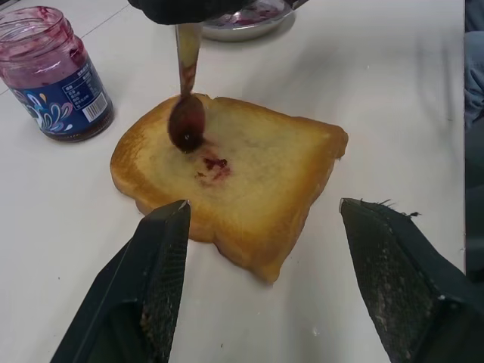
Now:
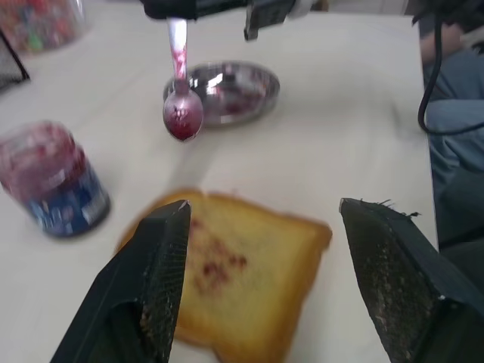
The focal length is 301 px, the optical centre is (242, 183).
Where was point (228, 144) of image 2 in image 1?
[240, 58]
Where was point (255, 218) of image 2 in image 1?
[265, 120]
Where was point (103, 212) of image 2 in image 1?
[106, 116]
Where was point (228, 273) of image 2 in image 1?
[232, 169]
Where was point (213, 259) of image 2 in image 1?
[218, 156]
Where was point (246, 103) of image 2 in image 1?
[262, 19]
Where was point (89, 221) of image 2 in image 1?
[91, 123]
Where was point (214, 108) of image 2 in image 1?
[227, 23]
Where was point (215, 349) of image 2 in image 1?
[215, 237]
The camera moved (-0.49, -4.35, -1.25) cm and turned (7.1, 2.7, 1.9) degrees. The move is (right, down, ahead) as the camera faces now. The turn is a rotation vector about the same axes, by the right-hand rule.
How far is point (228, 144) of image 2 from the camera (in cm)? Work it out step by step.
In image 1: (240, 58)
Lens distortion: small
Without the rotation = (240, 58) rotated by (-7.1, -2.7, -1.9) degrees = (223, 100)
Parallax in y = 100 - 144 = -44 px
Pixels from centre = 100 - 183 = -83 px
Depth = (focal length * move down - pixels from centre * move ahead) / parallax = (301 * (-4.35) - (-83) * (-1.25)) / (-44) = (-1309.35 - 103.75) / (-44) = -1413.1 / (-44) = 32.1 cm
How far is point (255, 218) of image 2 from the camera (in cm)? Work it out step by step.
In image 1: (265, 120)
Lens distortion: small
Without the rotation = (265, 120) rotated by (-7.1, -2.7, -1.9) degrees = (249, 158)
Parallax in y = 158 - 218 = -60 px
Pixels from centre = 158 - 183 = -25 px
Depth = (focal length * move down - pixels from centre * move ahead) / parallax = (301 * (-4.35) - (-25) * (-1.25)) / (-60) = (-1309.35 - 31.25) / (-60) = -1340.6 / (-60) = 22.3 cm
